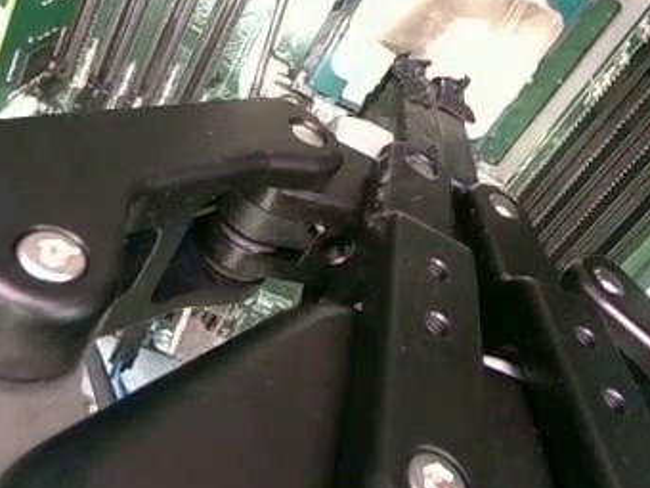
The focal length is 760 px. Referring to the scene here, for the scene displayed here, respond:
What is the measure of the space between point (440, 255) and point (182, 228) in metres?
0.03

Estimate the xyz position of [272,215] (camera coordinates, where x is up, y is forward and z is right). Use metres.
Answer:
(0.004, 0.108, -0.007)

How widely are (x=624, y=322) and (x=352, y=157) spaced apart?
0.05m

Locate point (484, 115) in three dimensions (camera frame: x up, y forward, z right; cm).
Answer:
(3.1, 17.8, 3.8)

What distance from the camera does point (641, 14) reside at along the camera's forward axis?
16.7 centimetres

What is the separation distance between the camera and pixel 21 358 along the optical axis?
0.226 feet

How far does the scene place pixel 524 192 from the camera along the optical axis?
0.20 m

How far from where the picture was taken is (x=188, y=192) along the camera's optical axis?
0.310 feet

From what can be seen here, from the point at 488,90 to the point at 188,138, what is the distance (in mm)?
96

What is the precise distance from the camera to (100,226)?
0.08 m

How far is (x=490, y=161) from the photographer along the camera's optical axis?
7.71 inches

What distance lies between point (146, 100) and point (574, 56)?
106mm

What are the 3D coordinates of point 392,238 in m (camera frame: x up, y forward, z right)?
(0.001, 0.094, 0.008)

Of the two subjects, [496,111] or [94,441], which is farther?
[496,111]

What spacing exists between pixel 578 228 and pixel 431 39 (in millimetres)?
74

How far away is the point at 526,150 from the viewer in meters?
0.19

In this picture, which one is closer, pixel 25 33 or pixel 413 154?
pixel 413 154

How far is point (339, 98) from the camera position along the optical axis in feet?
0.60

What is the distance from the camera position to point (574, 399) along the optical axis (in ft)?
0.27

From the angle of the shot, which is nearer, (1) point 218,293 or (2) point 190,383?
(2) point 190,383

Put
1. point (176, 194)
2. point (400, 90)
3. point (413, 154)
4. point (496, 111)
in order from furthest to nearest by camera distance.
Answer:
point (496, 111), point (400, 90), point (413, 154), point (176, 194)

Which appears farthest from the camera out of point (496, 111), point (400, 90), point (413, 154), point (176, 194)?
point (496, 111)

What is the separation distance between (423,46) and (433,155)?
0.04m
